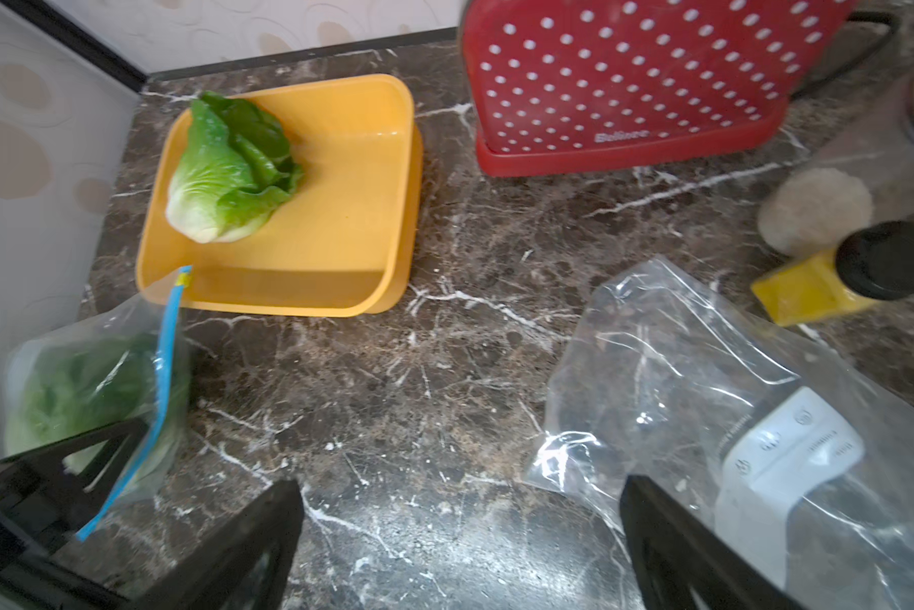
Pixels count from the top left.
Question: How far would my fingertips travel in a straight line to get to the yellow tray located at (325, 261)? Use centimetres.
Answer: 38.5 centimetres

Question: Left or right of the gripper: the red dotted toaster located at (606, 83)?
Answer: right

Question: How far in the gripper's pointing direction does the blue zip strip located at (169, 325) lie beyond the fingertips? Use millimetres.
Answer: 255 millimetres

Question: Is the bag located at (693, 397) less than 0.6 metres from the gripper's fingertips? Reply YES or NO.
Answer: YES

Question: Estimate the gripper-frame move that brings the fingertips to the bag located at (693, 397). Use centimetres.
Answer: 20.5 centimetres to the right, 11.7 centimetres down, 17.4 centimetres forward

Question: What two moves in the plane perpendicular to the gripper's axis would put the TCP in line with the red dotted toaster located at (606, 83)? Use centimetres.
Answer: 10.6 centimetres to the right, 11.1 centimetres up

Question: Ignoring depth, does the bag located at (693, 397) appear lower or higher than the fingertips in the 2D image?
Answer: higher

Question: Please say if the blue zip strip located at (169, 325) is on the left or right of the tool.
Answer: left

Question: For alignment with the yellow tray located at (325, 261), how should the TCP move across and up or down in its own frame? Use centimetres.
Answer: 17.3 centimetres to the left, 5.9 centimetres down

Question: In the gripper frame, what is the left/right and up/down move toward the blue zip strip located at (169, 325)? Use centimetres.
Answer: 31.9 centimetres to the left, 9.7 centimetres down

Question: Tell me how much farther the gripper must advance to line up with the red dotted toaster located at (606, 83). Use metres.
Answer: 0.234 metres

